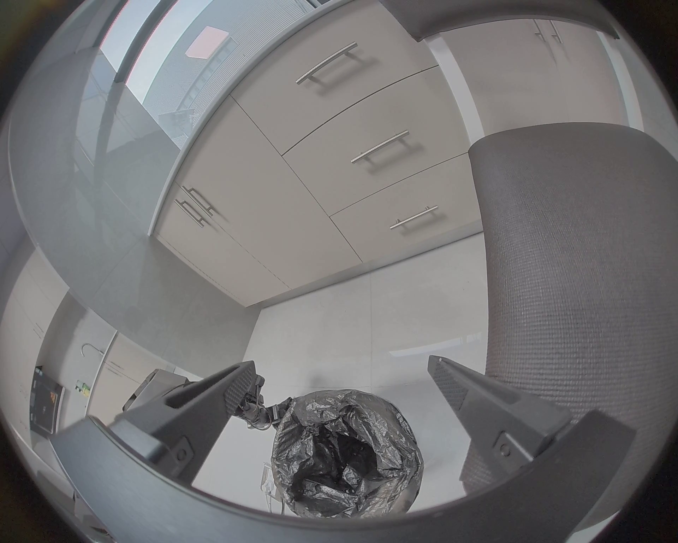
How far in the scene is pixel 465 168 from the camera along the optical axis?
38.1 cm

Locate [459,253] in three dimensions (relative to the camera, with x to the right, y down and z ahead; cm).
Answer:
(43.9, -6.8, 58.4)

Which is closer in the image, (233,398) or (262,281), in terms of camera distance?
(233,398)

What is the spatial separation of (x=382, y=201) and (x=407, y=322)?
375 mm

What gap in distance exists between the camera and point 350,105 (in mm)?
318

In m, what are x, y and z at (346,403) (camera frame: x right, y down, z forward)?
(0.013, 0.201, 0.244)

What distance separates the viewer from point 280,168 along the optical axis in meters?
0.445

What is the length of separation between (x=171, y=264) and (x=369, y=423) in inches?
40.87

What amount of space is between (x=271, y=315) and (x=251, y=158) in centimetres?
82.9

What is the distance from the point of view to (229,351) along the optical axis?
2.781ft

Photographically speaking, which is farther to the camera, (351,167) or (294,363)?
(294,363)

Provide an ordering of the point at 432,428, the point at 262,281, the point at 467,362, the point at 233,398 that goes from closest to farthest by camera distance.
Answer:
1. the point at 233,398
2. the point at 432,428
3. the point at 467,362
4. the point at 262,281

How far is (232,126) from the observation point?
355mm

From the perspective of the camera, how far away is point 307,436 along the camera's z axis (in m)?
0.274

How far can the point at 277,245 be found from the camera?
650mm

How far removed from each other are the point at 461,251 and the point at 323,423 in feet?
2.179

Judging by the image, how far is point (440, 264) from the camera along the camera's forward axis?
0.608 m

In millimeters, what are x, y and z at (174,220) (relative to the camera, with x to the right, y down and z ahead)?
(-689, -216, 588)

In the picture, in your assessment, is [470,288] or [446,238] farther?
[446,238]

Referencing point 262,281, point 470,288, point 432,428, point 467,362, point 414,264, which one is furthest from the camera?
point 262,281

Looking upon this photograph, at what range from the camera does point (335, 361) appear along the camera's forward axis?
601 mm

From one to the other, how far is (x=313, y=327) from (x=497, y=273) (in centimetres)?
75.4

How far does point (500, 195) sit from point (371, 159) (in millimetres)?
379
